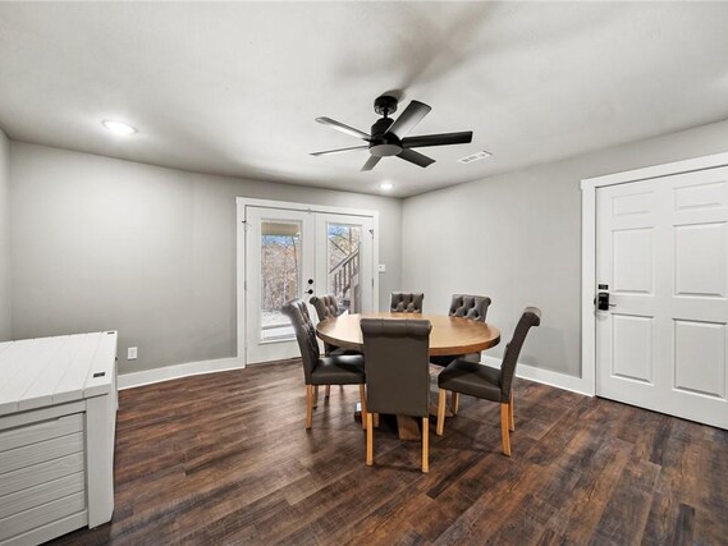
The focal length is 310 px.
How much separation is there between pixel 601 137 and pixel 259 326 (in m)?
4.12

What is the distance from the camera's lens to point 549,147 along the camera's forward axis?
2997 millimetres

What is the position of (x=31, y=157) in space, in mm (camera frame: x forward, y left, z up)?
(2686, 3017, 1041)

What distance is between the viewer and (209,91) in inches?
76.9

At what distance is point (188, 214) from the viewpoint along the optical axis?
3529 mm

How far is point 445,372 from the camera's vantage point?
230 centimetres

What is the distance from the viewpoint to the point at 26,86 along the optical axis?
1.85 m

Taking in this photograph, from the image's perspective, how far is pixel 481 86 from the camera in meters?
1.96

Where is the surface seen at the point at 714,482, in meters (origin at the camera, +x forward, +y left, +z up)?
(1.87, -2.05, -1.23)

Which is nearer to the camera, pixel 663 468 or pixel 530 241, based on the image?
pixel 663 468

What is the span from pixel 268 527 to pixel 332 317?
1.94 meters

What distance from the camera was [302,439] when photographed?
2.24 meters

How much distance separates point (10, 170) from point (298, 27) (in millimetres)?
3036

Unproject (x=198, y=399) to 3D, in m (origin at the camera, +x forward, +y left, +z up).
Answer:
(2.89, 1.58, -1.21)

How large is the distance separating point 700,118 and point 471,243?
7.33ft

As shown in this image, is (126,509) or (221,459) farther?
(221,459)

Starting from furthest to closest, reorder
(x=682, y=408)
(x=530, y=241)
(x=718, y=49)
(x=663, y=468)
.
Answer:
(x=530, y=241) → (x=682, y=408) → (x=663, y=468) → (x=718, y=49)

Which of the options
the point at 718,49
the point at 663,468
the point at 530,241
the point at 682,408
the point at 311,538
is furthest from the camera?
the point at 530,241

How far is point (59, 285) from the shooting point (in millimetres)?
2823

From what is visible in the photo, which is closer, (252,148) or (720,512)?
(720,512)

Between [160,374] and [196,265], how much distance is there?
1265 mm

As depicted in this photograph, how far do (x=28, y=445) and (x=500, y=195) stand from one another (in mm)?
4409

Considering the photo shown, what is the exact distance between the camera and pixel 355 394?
311 cm
